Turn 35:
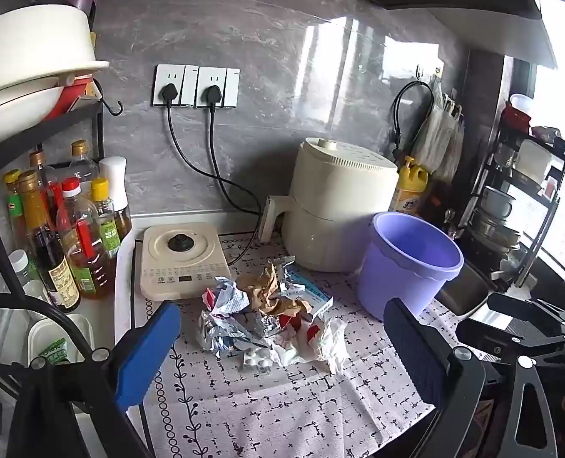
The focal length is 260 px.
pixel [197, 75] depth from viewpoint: 42.8 cm
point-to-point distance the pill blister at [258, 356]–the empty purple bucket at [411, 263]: 26.5 cm
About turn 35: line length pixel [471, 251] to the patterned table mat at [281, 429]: 82.2 cm
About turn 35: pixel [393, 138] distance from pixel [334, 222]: 43.8 cm
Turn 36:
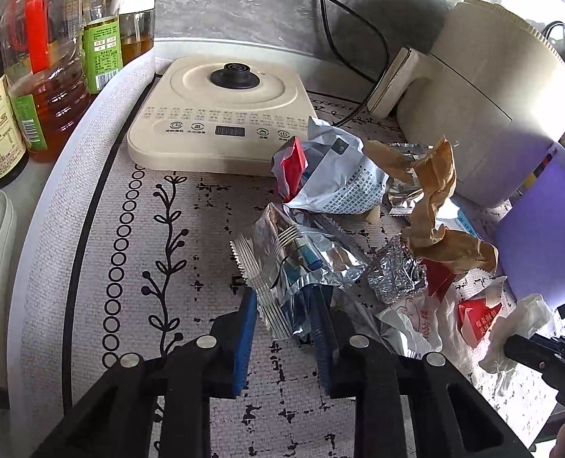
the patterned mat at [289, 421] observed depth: 11.2 cm
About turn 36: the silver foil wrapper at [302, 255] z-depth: 11.3 cm
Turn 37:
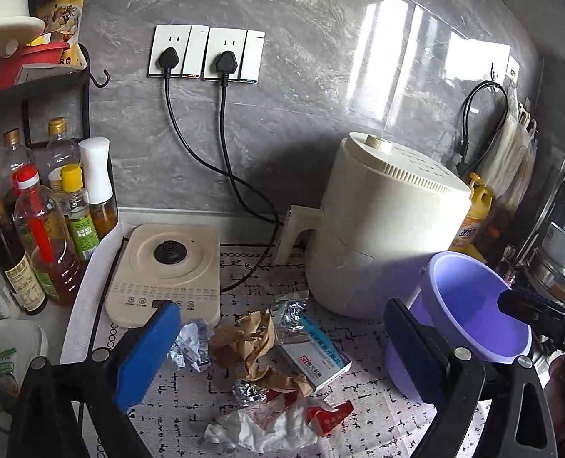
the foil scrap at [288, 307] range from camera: 34.3 cm
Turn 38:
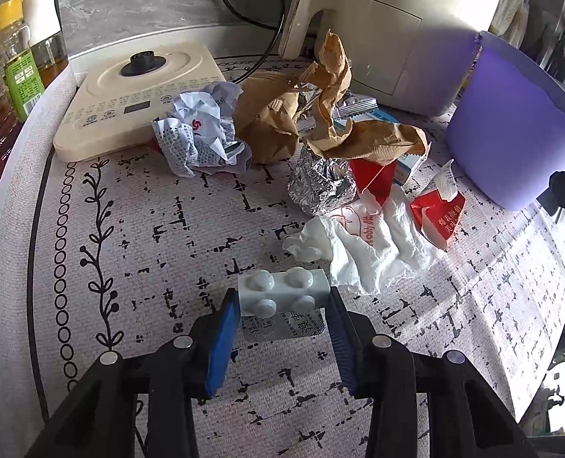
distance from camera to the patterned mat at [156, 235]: 14.7 cm
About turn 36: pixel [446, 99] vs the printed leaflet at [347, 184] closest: The printed leaflet at [347, 184]
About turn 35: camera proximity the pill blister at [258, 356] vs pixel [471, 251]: The pill blister at [258, 356]
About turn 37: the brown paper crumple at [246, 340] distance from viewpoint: 26.7 cm
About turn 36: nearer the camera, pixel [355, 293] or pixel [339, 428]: Pixel [339, 428]
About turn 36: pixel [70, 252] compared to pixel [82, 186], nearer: Pixel [70, 252]
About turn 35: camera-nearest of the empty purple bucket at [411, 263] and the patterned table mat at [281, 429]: The patterned table mat
